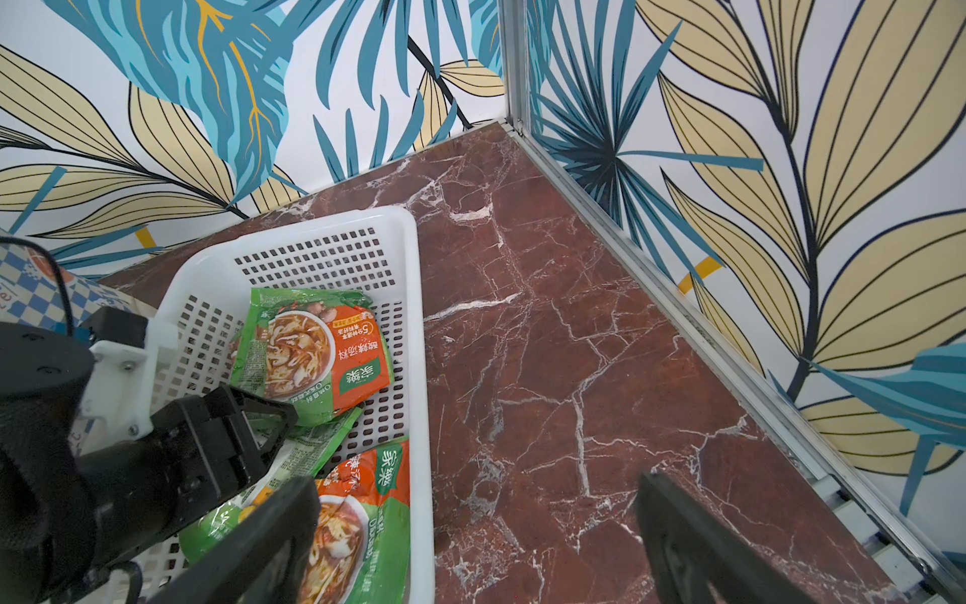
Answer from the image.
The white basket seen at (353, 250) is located 34.4 cm from the end effector's fingertips.
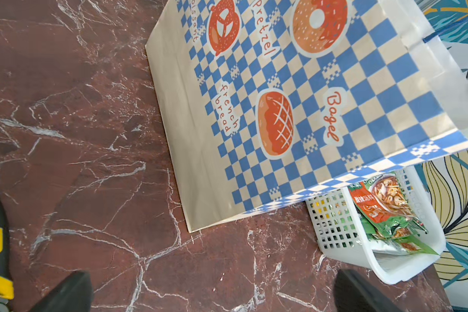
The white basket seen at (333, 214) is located 36.3 cm from the end effector's fingertips.
